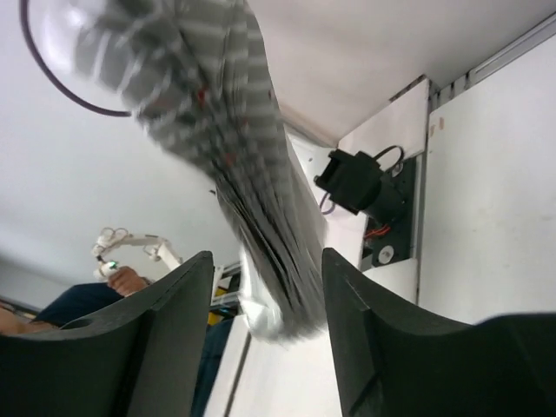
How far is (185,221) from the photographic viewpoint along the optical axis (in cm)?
155.6

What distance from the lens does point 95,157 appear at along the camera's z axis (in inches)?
51.12

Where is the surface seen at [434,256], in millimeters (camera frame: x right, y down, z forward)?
(209, 62, 462)

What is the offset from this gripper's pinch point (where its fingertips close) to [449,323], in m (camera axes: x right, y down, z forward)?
(0.039, 0.003, -0.081)

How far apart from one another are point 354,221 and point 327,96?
12.89 inches

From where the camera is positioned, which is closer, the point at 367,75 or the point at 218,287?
the point at 367,75

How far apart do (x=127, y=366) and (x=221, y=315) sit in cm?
101.6

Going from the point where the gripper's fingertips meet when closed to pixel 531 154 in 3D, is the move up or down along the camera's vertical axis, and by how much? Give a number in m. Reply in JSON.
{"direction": "up", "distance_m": 0.087}

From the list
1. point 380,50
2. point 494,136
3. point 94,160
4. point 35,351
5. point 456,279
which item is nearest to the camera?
point 35,351

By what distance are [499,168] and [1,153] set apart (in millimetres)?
1698

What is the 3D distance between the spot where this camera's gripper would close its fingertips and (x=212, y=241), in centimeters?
152.6

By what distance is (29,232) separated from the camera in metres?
2.077

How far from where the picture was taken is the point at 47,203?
5.505 ft

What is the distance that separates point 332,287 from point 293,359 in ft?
1.885

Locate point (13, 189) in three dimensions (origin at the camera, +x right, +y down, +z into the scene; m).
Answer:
(-1.283, -0.102, 1.634)

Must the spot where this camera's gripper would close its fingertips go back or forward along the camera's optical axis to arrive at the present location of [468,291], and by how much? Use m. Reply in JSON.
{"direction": "forward", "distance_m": 0.247}

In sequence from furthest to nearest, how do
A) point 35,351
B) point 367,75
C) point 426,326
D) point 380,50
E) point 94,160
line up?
point 94,160 → point 367,75 → point 380,50 → point 426,326 → point 35,351

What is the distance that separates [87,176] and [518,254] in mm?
1492

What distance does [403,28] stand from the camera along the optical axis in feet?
2.110

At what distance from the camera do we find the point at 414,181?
56.0 centimetres

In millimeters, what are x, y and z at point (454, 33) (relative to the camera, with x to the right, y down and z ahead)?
(323, -328, 627)

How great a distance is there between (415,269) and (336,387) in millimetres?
209

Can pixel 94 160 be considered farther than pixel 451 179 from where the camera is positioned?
Yes

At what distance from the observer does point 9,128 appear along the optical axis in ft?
4.054

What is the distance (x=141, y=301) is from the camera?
0.292ft

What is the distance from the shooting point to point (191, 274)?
11.1cm

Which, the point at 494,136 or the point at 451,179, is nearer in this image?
the point at 494,136
